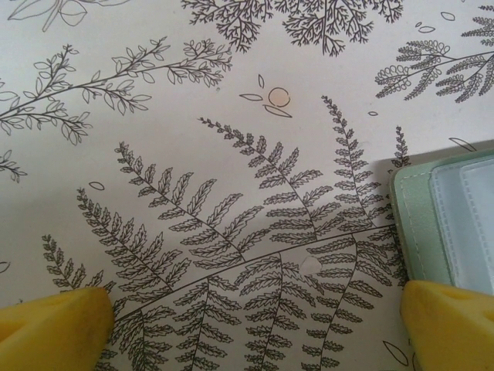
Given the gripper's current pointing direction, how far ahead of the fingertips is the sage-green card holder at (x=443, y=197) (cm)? I'd say 2.2 cm.
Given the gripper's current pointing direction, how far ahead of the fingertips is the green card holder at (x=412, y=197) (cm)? I'd say 2.1 cm.
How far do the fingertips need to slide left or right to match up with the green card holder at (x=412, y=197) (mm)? Roughly 54 mm right for the green card holder at (x=412, y=197).
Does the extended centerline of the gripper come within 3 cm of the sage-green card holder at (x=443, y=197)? No
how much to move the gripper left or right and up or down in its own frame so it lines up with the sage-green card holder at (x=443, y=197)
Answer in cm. To center the sage-green card holder at (x=443, y=197) on the tool axis, the gripper moves 6.5 cm right and 2.3 cm up.
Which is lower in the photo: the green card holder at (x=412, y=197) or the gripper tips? In the photo, the gripper tips appear lower than the green card holder at (x=412, y=197).
